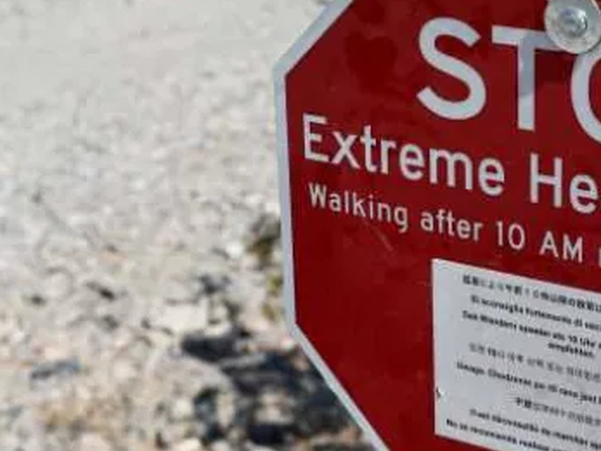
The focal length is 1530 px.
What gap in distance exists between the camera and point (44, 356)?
5044mm

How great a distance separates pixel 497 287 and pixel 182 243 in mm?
4232

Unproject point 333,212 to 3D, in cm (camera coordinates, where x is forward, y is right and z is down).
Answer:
(167, 4, -1)

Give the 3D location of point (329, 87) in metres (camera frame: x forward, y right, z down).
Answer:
(1.63, 0.03, -0.15)

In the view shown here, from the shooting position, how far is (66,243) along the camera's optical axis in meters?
5.87

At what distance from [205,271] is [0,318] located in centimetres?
72

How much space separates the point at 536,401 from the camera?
5.17 feet

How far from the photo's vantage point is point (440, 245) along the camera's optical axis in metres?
1.60

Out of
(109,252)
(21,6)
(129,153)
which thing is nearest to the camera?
(109,252)

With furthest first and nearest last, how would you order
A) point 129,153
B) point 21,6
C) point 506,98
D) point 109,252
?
point 21,6, point 129,153, point 109,252, point 506,98

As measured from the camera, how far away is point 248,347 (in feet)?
16.3

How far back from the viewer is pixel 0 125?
7.45 m

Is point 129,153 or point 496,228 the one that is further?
point 129,153

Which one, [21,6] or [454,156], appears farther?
[21,6]

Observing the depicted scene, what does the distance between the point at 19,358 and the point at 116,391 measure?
1.46 ft

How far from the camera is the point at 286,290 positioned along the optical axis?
1746 millimetres

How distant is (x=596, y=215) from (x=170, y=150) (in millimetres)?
5405

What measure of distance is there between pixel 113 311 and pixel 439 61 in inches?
151

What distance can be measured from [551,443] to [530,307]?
0.48ft

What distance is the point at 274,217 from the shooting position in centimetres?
576

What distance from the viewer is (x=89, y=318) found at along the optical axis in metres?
5.29

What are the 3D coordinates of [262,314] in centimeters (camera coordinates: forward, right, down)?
(513, -13, 29)

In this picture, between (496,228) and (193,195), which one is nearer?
(496,228)
